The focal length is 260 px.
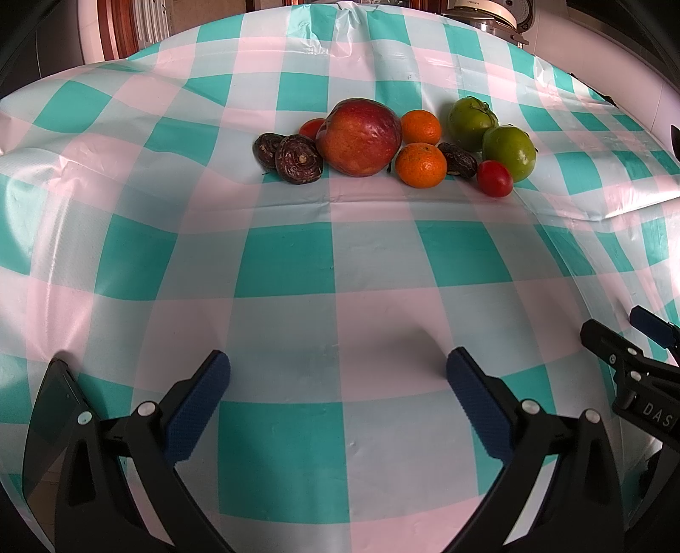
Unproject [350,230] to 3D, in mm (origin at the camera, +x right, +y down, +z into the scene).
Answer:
(8, -32, 163)

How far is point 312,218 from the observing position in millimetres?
170

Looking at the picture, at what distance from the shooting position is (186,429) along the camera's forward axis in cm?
6.4

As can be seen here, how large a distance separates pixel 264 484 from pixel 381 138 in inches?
8.33

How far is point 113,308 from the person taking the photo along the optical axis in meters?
0.127

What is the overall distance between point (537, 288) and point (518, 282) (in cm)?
1.6

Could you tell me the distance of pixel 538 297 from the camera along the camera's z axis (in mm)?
131

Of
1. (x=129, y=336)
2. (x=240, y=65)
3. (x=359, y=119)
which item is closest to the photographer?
(x=129, y=336)

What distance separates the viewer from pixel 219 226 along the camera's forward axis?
0.552 ft

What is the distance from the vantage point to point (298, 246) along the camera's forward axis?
0.511 feet

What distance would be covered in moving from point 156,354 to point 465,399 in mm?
151

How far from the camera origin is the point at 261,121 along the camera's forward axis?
225mm

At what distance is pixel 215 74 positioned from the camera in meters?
0.202

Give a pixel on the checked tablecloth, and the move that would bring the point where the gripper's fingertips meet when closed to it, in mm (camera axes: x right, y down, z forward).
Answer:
(293,264), offset (-25, -44, 17)

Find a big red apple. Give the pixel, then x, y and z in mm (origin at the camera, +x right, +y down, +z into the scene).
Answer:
(359, 137), at (15, -99, 161)

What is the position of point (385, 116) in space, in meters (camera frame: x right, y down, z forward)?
(0.034, -0.119, 0.160)

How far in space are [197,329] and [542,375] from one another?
18.7 centimetres

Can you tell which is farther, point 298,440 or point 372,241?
point 372,241

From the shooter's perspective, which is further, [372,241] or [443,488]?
[372,241]
